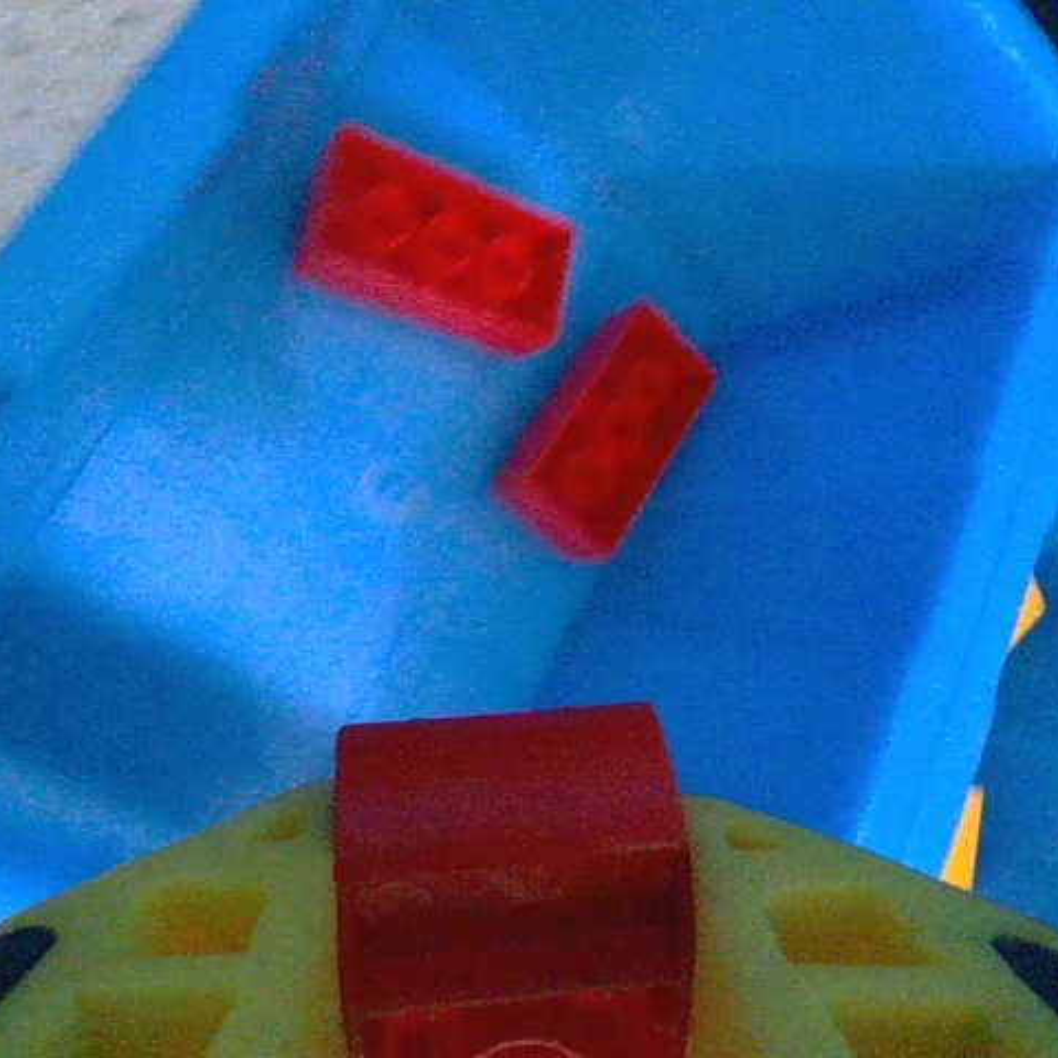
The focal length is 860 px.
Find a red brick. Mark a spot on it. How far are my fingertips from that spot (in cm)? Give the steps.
Where the fingertips would meet: pixel (516, 843), depth ≈ 9.3 cm
Red brick: pixel (510, 882), depth ≈ 7.2 cm
Forward = object depth - fingertip depth = 7.2 - 9.3 = -2.1 cm
Right of the fingertips ≈ -0.1 cm
Down from the fingertips ≈ -0.4 cm
Total distance = sqrt(forward^2 + right^2 + down^2) = sqrt((-2.1)^2 + (-0.1)^2 + (-0.4)^2) = 2.1 cm
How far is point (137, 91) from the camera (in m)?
0.091
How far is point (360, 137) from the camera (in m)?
0.193
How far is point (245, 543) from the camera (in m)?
0.201
